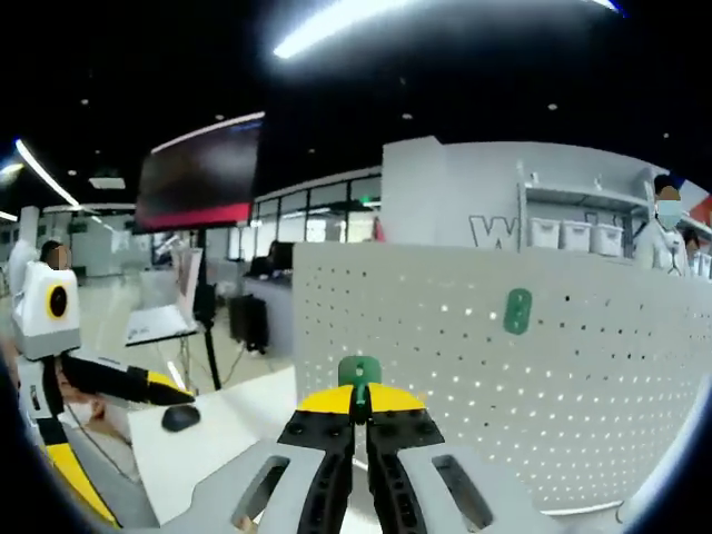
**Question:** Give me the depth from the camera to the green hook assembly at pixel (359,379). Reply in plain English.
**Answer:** The depth at the green hook assembly at pixel (359,379) is 12.0 centimeters.

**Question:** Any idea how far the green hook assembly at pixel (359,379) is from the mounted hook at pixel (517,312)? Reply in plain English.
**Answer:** The distance separating the green hook assembly at pixel (359,379) and the mounted hook at pixel (517,312) is roughly 16.7 centimeters.

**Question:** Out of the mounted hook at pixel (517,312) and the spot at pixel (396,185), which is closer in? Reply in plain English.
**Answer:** Between the spot at pixel (396,185) and the mounted hook at pixel (517,312), the nearer to the camera turns out to be the mounted hook at pixel (517,312).

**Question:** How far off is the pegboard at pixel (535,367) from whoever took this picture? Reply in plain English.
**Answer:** The range from the camera to the pegboard at pixel (535,367) is 17.5 centimeters.

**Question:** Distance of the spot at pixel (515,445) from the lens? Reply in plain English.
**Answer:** The distance from the camera to the spot at pixel (515,445) is 17.6 centimeters.

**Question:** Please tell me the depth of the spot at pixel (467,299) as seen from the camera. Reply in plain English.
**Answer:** The distance from the camera to the spot at pixel (467,299) is 21.9 centimeters.

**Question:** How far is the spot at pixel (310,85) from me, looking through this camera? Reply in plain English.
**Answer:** The distance from the camera to the spot at pixel (310,85) is 174.1 centimeters.

